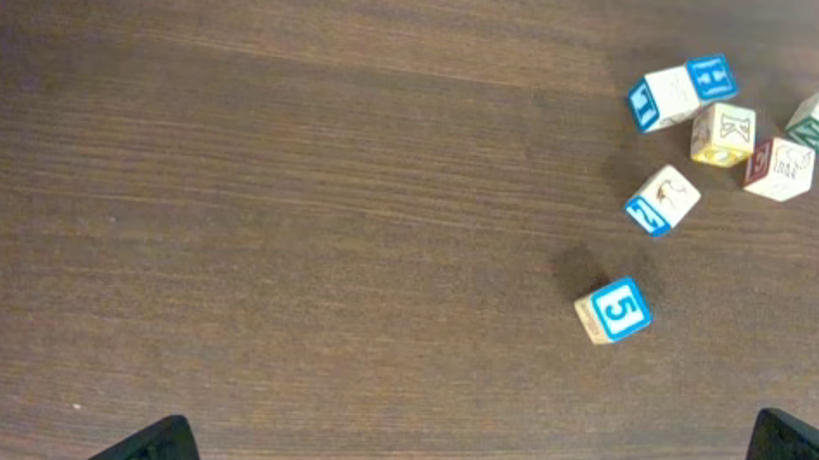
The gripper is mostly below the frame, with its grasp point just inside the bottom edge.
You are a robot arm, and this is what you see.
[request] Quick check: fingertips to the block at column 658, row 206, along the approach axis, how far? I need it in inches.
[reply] 10.1
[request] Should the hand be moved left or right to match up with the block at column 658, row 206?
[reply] right
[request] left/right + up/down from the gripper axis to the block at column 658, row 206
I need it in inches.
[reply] 4.5 to the right, 2.4 down
